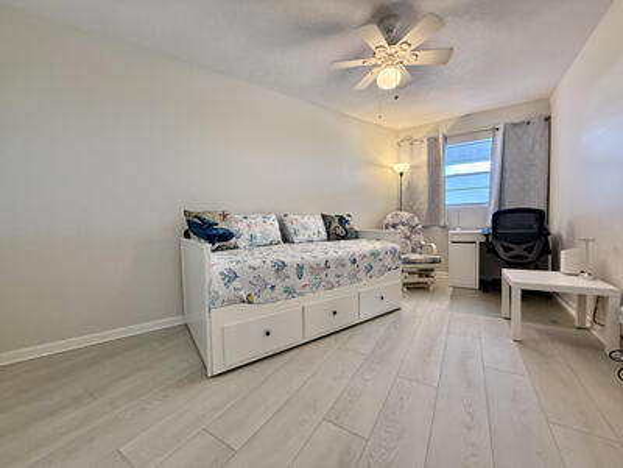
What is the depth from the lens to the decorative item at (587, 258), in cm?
208.3
